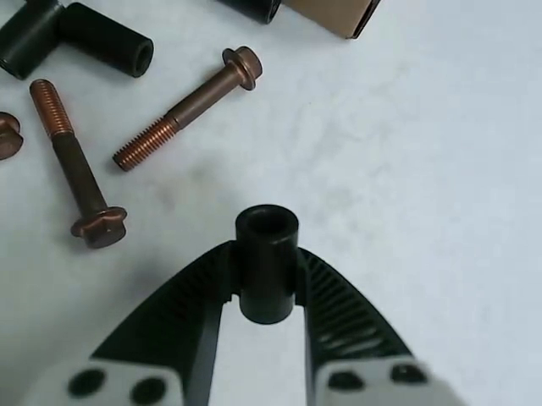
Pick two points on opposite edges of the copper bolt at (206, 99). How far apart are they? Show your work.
Actual span ~ 6.9 cm
Endpoints: (139, 164), (255, 54)
Apparent span = sqrt((255 - 139)**2 + (164 - 54)**2) = 160 px
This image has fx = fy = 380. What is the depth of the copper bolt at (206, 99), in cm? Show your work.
Depth = focal length * actual span / apparent span = 380 * 6.9 / 160 = 16.4 cm
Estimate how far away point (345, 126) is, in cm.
18.5
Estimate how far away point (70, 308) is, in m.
0.15
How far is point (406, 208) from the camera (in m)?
0.18
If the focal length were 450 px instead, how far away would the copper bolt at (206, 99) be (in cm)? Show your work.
Depth = focal length * actual span / apparent span = 450 * 6.9 / 160 = 19.4 cm
